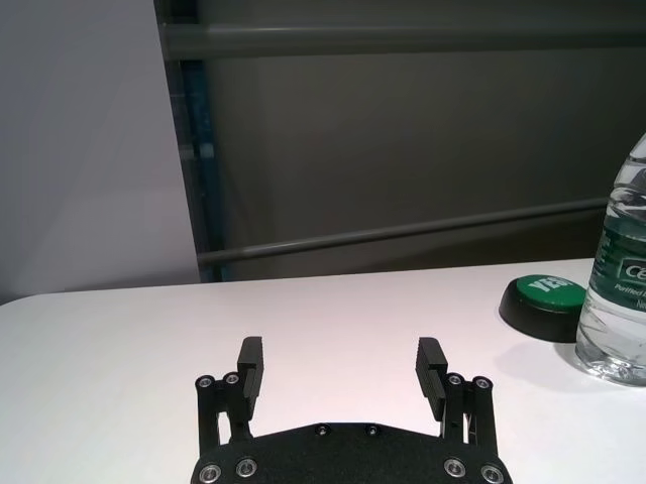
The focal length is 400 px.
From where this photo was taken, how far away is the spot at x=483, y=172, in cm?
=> That's 96.6cm.
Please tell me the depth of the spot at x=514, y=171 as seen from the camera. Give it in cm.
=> Somewhere near 98.4cm.
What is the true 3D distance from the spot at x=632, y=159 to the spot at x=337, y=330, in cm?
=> It's about 27.3cm.
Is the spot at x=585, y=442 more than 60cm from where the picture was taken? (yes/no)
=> No.
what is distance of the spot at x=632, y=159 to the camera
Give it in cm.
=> It's about 26.8cm away.
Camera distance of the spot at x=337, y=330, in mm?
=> It's 393mm away.
